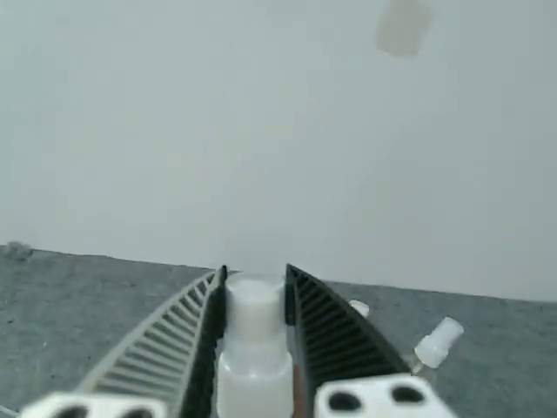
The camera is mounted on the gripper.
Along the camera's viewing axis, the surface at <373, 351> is 8.8cm out.
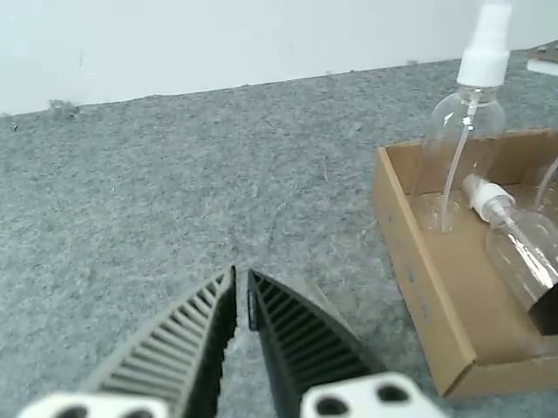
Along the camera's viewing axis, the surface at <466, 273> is 30.4cm out.
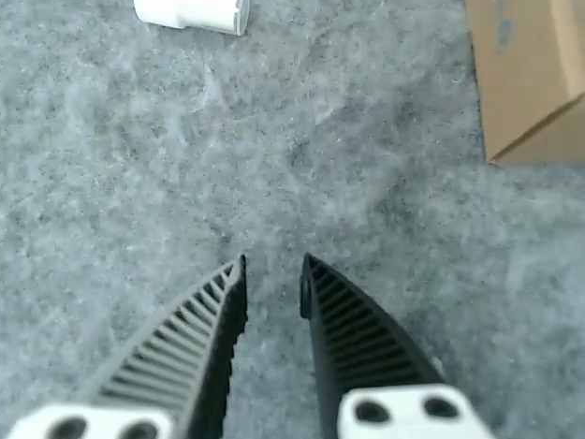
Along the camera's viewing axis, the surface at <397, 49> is 16.2cm out.
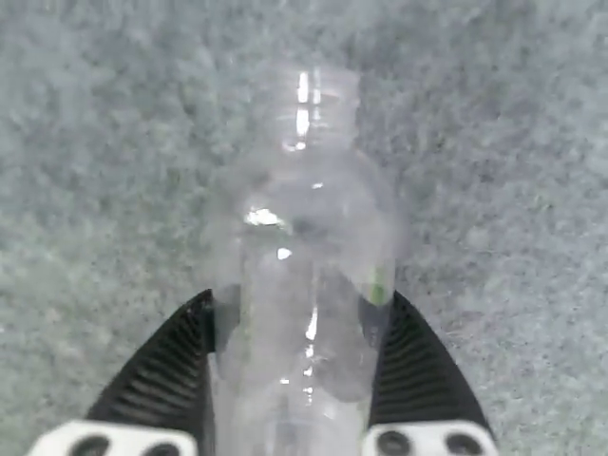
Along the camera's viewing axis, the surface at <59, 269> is 13.7cm out.
